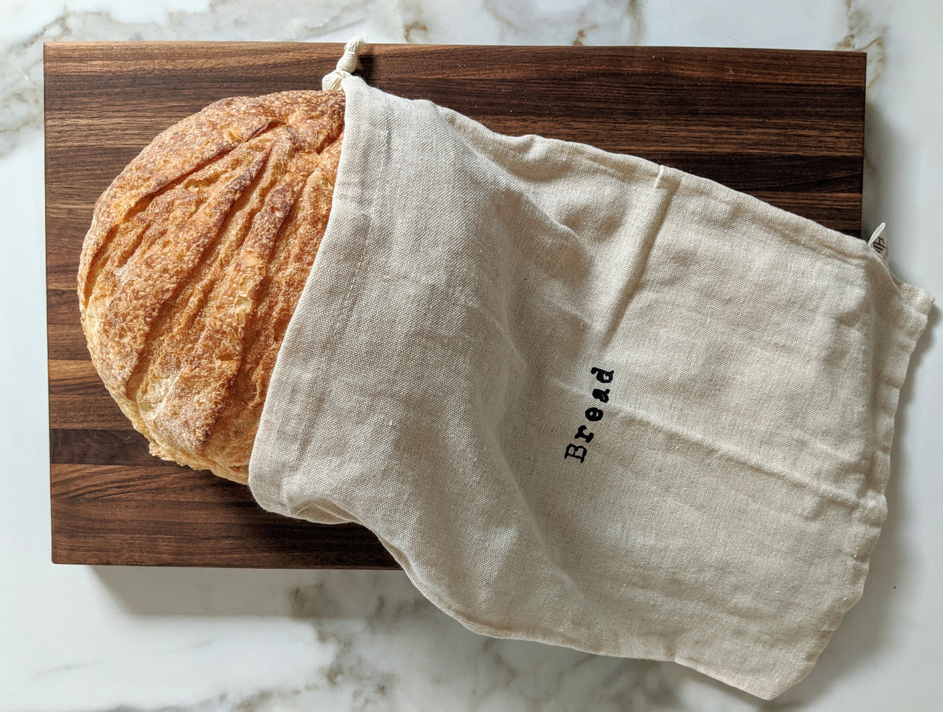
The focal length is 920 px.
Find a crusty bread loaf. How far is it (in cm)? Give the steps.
Position in the image: (209, 269)
Edge pixels: (152, 450), (265, 97)
Span in the image = √((265 − 152)² + (450 − 97)²) = 371 px
Actual span ≈ 18.3 cm
Distance = focal length × actual span ÷ span in the image = 920 × 18.3 ÷ 371 = 45.4 cm
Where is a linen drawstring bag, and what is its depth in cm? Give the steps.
Position in the image: (588, 396)
Edge pixels: (315, 269), (881, 523)
Span in the image = √((881 − 315)² + (523 − 269)²) = 620 px
Actual span ≈ 35.6 cm
Distance = focal length × actual span ÷ span in the image = 920 × 35.6 ÷ 620 = 52.8 cm
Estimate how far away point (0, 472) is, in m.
0.601
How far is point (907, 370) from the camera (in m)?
0.570
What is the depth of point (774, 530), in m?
0.536
